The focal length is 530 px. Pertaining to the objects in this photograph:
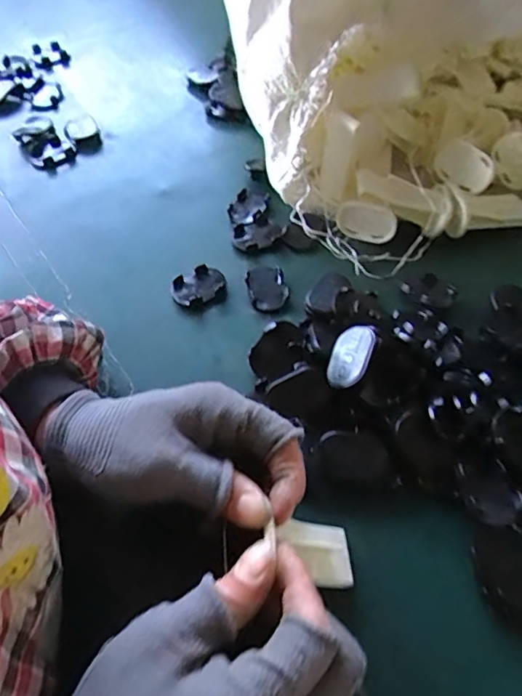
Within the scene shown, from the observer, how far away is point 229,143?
0.53m

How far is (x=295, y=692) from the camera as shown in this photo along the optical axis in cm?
19.6

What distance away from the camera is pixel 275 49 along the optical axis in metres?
0.41

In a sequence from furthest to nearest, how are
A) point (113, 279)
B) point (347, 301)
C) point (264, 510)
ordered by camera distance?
point (113, 279) > point (347, 301) > point (264, 510)

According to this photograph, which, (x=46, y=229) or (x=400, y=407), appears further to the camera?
(x=46, y=229)

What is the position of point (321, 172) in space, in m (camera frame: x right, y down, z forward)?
(0.051, -0.147, 0.448)

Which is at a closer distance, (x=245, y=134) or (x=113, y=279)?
(x=113, y=279)

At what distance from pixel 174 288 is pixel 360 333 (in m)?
0.15

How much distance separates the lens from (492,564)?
28.5 cm

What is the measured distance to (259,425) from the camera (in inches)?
10.29

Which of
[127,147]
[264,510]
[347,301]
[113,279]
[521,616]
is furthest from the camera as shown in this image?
[127,147]

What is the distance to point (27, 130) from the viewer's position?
0.53 metres

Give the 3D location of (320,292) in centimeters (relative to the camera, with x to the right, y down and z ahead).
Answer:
(4.5, -4.1, 39.8)

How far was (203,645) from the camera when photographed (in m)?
0.21

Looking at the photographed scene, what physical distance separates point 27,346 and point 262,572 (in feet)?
0.55

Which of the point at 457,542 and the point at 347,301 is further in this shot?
the point at 347,301

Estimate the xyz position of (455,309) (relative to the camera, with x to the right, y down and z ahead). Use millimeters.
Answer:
(145, -29, 398)

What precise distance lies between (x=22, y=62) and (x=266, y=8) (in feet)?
1.11

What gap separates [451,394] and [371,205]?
0.573ft

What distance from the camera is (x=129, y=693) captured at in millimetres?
199

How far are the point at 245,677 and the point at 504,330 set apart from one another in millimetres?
285

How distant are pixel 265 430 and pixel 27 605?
0.12 m

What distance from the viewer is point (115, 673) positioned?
0.21 metres
